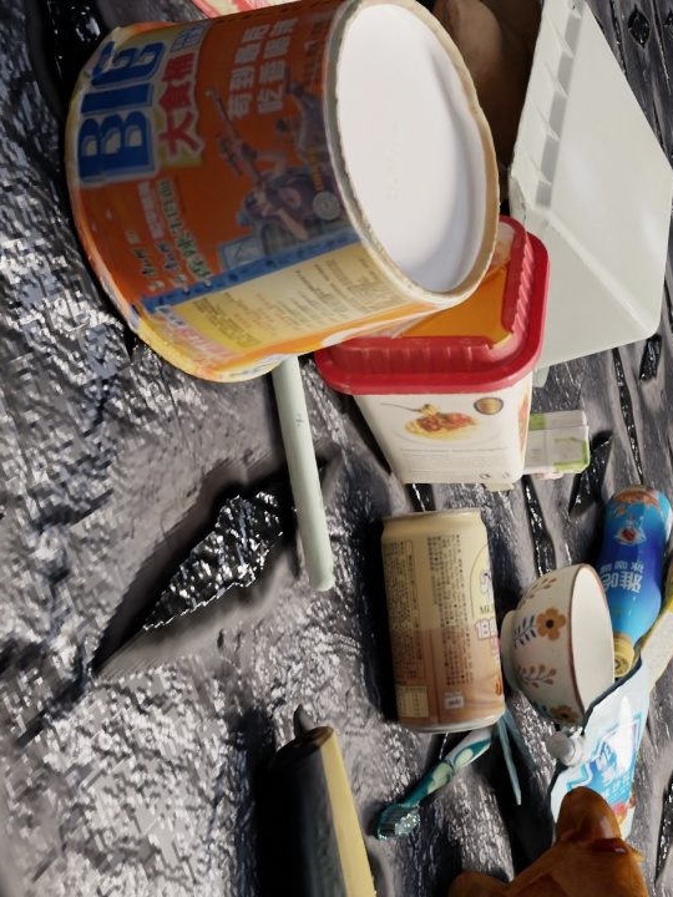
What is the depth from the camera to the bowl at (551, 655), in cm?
80.1
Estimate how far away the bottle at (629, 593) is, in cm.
103.2
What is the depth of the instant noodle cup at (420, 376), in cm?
62.3
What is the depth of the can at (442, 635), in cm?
62.2
